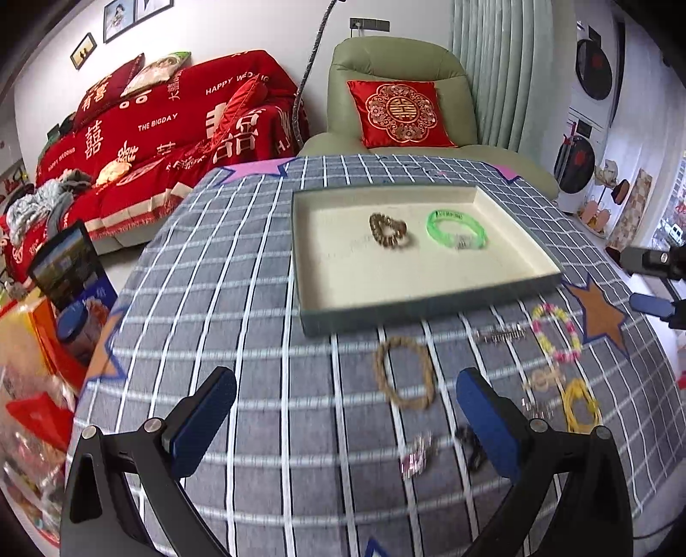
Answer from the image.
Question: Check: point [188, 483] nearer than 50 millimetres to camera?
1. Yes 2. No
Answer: 2

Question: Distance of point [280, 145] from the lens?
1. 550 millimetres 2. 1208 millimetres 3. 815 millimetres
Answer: 3

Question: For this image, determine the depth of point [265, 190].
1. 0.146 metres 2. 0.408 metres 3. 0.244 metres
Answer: 2

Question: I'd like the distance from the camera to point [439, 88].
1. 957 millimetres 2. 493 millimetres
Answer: 1

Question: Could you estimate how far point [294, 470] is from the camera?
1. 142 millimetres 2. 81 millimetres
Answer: 1

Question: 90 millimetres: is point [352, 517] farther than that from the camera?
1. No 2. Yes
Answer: 2

